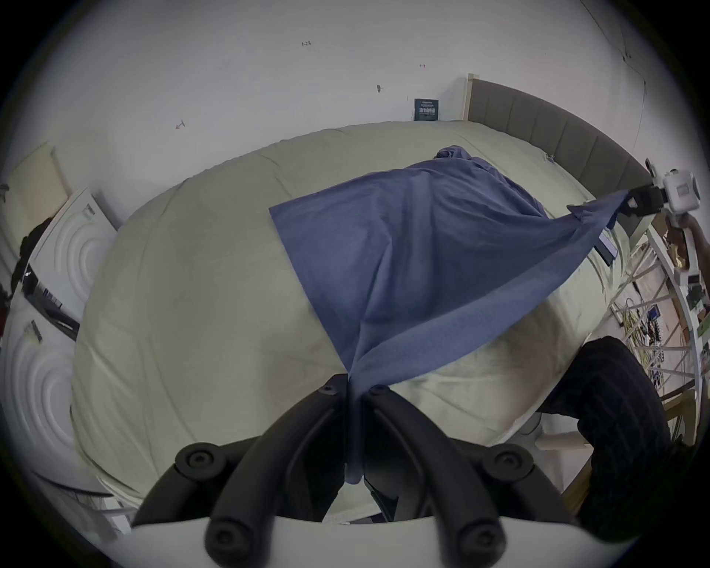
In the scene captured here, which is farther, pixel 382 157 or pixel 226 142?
pixel 226 142

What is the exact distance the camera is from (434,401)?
19.2 cm

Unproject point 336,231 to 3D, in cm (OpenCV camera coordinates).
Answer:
(-3.2, -8.9, 34.1)

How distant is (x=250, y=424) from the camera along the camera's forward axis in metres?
0.186

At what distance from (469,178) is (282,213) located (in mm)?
439

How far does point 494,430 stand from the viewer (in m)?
0.167

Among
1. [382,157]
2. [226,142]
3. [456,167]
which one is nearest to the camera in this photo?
[456,167]

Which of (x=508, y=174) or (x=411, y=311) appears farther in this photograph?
(x=508, y=174)

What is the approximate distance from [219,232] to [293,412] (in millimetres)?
442

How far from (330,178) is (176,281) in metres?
0.408

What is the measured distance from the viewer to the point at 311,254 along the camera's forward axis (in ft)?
1.047

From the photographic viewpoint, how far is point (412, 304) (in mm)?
257

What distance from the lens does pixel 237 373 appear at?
0.221 metres

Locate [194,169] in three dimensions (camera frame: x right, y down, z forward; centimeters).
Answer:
(-78.6, -56.4, 72.6)

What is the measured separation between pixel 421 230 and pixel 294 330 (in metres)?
0.245

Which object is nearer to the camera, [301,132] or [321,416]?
[321,416]

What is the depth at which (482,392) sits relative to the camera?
0.192m

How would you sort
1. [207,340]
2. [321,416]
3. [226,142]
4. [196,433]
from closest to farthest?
1. [321,416]
2. [196,433]
3. [207,340]
4. [226,142]

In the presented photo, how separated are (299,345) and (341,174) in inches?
16.35

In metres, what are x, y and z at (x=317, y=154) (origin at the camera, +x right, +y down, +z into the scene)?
(-0.120, -0.411, 0.577)

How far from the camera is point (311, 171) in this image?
49.8 centimetres

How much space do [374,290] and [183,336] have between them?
29.9 cm

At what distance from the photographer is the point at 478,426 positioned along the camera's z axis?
6.77 inches
